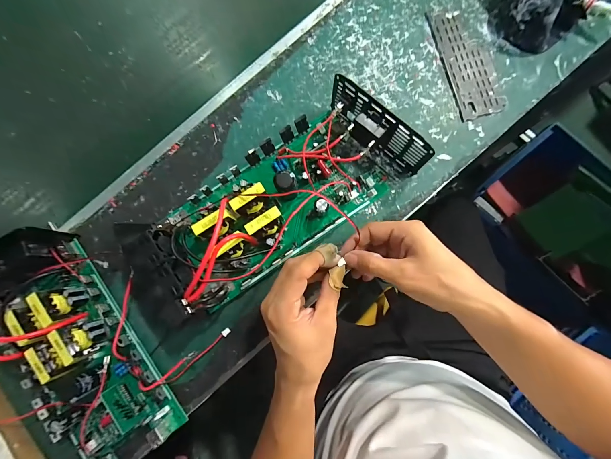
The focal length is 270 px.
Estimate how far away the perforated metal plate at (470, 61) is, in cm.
34.5
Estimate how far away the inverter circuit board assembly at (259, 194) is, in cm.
30.5
